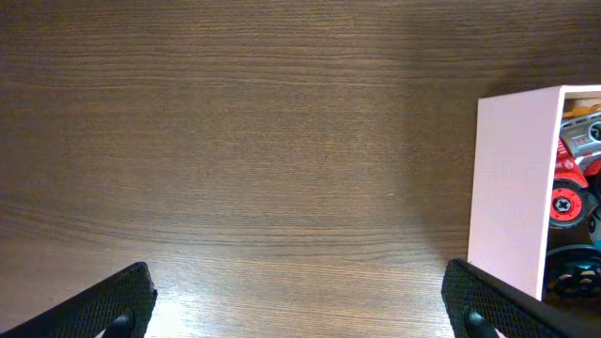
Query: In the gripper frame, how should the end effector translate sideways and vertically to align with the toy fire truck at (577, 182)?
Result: 19.3 cm to the right, 2.9 cm down
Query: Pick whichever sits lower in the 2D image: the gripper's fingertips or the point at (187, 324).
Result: the point at (187, 324)
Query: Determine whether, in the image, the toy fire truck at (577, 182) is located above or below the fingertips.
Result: above
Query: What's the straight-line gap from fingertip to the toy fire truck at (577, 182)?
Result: 22.6 cm
